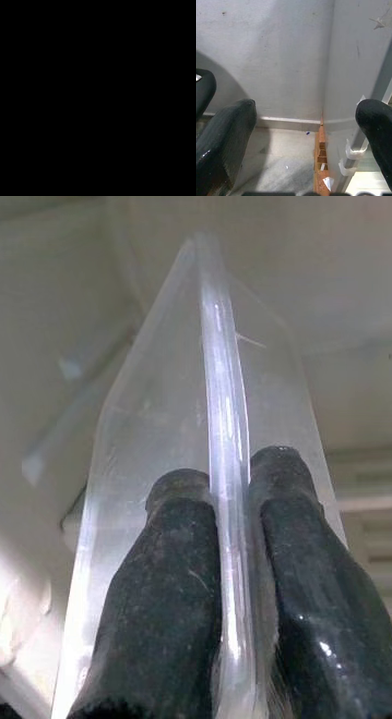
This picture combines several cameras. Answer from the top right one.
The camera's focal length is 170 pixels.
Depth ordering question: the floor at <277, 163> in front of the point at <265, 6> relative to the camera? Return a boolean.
False
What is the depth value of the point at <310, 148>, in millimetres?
About 915 millimetres.
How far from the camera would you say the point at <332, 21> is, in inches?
Maybe 22.9 inches.
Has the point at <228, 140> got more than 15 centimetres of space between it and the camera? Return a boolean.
False
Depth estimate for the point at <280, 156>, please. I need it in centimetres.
Somewhere near 88.7 centimetres.
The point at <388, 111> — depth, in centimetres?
Approximately 7.7 centimetres.
